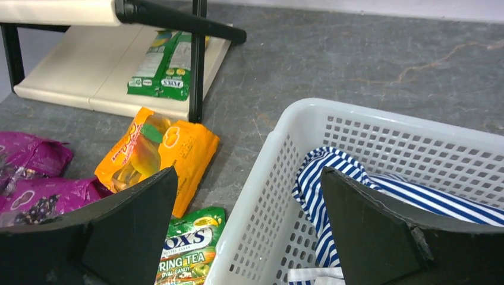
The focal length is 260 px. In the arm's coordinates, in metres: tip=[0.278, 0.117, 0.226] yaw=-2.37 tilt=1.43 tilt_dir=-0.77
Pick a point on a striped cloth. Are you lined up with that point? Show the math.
Striped cloth: pixel (328, 160)
Going straight down, the gripper lands at: (279, 239)
Offset right in the picture ≈ 0.069 m
Offset up in the picture ≈ 0.082 m
Picture right, in the arm's axes = (cos(yaw), sin(yaw)) = (cos(-2.37), sin(-2.37)) = (-0.717, -0.697)
Picture up, in the arm's axes = (-sin(yaw), cos(yaw)) = (0.697, -0.717)
Move = offset right · picture right + offset up · picture up = 0.069 · (-0.717, -0.697) + 0.082 · (0.697, -0.717) = (0.008, -0.107) m
Goal = tip + move = (0.278, 0.117) + (0.008, -0.107) = (0.286, 0.010) m
Distance to move = √(0.008² + (-0.107)²) = 0.107 m
Lined up (within 0.02 m)? 0.107 ≥ 0.02, so no
